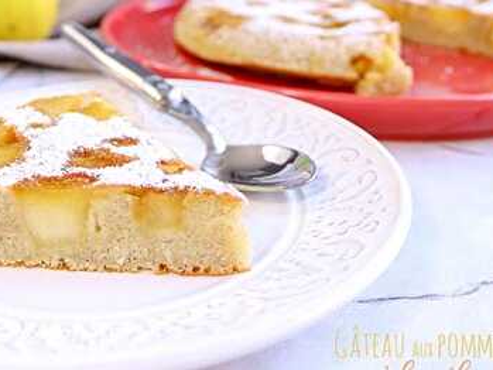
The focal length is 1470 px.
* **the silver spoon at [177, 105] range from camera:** 53.2 cm
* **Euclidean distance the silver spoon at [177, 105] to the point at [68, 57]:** 11.9 cm
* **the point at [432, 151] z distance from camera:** 54.7 cm
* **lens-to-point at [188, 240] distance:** 45.0 cm
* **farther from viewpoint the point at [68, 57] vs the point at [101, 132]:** the point at [68, 57]
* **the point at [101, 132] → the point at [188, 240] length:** 5.7 cm
